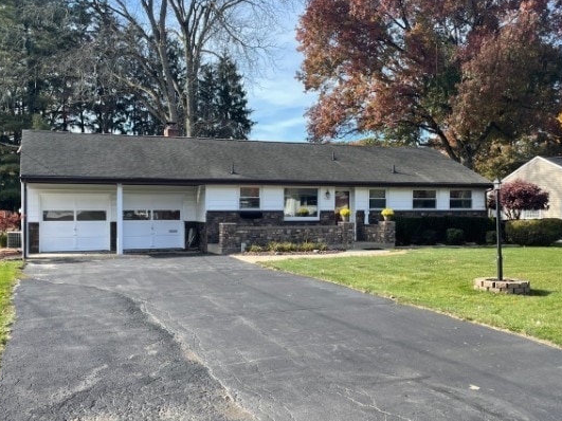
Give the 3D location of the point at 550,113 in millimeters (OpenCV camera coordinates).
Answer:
(15037, -5394, 28602)

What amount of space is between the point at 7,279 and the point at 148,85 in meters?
29.1

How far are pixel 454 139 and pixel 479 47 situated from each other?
6974 mm

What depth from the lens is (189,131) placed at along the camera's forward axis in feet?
108

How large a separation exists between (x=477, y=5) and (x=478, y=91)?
6351mm

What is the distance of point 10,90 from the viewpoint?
33.5 meters

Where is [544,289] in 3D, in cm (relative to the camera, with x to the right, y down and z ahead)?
(500, 150, 970)

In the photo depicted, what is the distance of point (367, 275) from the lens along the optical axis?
1169 cm

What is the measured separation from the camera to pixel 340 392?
14.9 feet

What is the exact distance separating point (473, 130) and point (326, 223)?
497 inches

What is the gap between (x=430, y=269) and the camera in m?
12.9

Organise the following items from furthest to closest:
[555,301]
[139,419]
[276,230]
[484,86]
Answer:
[484,86], [276,230], [555,301], [139,419]

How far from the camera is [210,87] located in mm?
44821

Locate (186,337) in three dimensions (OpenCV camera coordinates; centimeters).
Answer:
(-116, 158, 637)

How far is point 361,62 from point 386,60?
1786mm

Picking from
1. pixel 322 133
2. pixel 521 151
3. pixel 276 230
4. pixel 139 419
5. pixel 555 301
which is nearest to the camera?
pixel 139 419

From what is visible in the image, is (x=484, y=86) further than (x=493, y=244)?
Yes

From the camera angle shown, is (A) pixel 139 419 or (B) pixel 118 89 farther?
(B) pixel 118 89

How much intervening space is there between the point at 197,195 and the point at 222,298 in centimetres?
1232

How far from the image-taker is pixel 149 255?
18.0 m

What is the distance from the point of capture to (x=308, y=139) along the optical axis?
36.5 meters

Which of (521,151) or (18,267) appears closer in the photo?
(18,267)

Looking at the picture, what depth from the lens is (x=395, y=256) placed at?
1602cm
